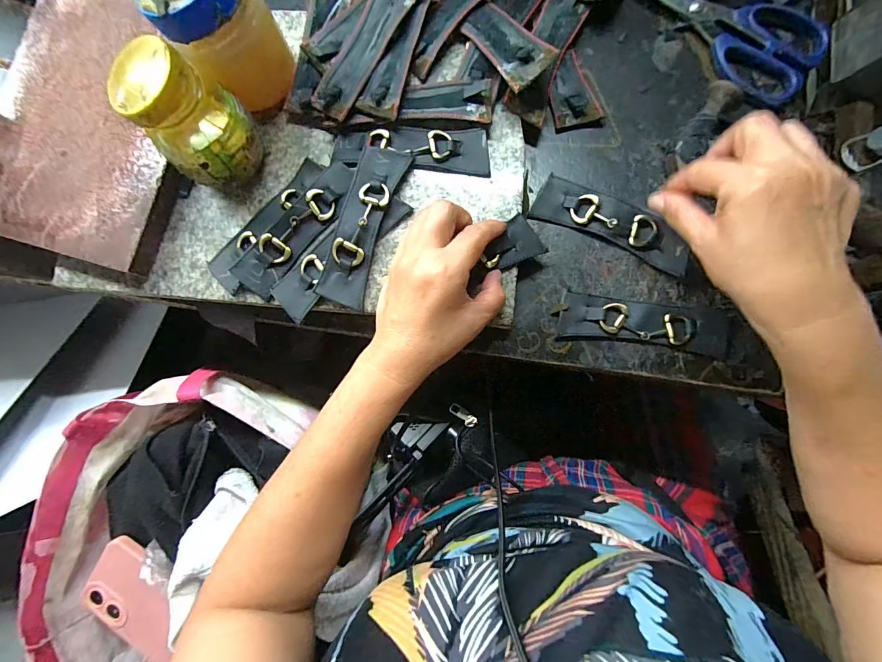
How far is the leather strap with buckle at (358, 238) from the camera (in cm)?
31.6
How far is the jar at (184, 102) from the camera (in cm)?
28.5
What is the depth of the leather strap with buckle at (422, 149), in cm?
32.3
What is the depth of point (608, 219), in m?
0.32
